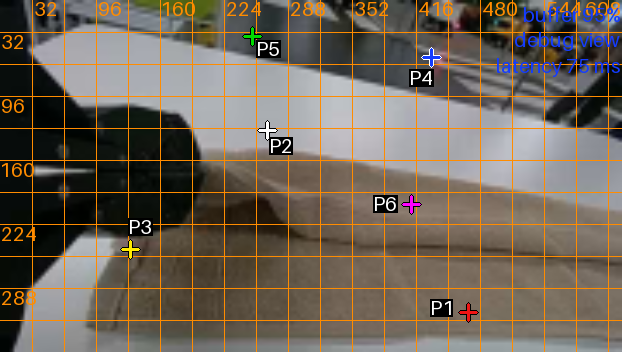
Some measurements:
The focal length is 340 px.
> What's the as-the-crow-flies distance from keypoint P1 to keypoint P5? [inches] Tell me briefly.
Looks like 164.7 inches.
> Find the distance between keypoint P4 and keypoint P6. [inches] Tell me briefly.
About 228.2 inches, straight-line.
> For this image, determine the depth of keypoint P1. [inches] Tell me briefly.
About 10.1 inches from the camera.
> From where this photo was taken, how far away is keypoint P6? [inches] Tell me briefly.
Looks like 13.7 inches.
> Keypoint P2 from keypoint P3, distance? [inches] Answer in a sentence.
It's about 9.1 inches.
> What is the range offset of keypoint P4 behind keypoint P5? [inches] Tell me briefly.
59.2 inches.
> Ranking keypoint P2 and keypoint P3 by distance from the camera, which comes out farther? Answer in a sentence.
Keypoint P2 is more distant.
